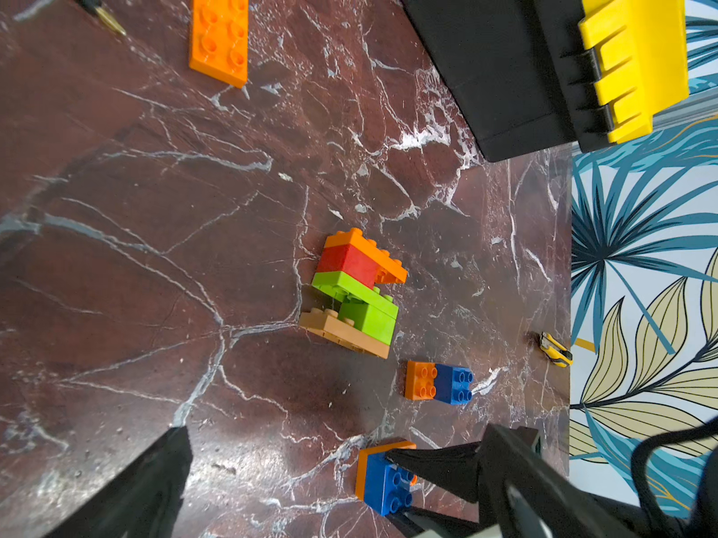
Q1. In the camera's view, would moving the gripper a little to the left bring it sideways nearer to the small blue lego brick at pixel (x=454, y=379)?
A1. no

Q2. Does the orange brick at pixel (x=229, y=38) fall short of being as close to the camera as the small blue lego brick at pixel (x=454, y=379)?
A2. no

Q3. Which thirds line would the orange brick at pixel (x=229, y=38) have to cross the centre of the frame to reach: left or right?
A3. right

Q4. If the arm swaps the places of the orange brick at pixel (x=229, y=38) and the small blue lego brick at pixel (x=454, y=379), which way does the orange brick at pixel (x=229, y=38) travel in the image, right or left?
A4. right

